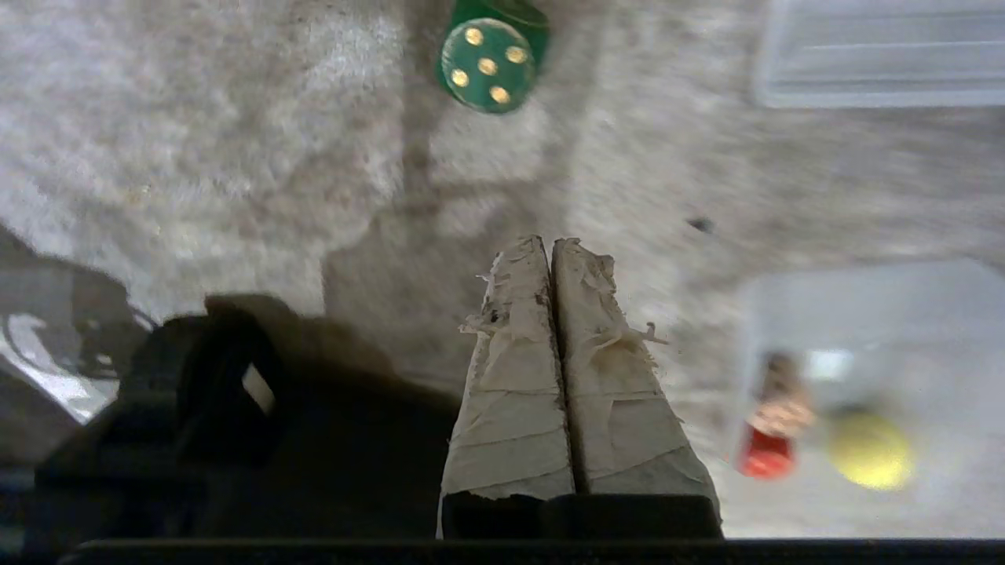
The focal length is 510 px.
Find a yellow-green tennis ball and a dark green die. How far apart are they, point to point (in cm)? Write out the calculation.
Yellow-green tennis ball: at (870, 448), depth ≈ 45.0 cm
Dark green die: at (497, 36), depth ≈ 24.1 cm
Offset across the image ≈ 42.2 cm
Depth offset = 45.0 - 24.1 = 20.9 cm
Total distance = sqrt(offset across the image^2 + depth offset^2) = sqrt(42.2^2 + 20.9^2) = 47.1 cm
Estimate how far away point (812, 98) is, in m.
0.294
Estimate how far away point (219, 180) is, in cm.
37.3
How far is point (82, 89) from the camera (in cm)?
33.4
